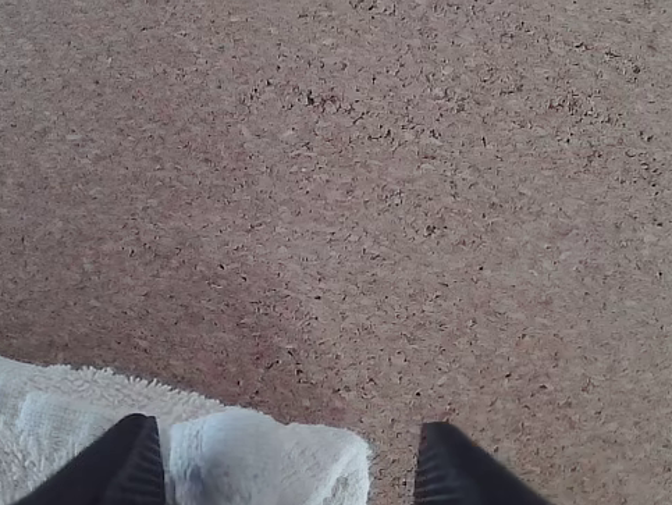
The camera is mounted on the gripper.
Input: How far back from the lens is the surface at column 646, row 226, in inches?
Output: Roughly 5.7 inches.
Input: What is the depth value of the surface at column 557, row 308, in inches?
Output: Roughly 5.7 inches.
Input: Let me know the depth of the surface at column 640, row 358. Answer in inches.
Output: Roughly 5.6 inches.
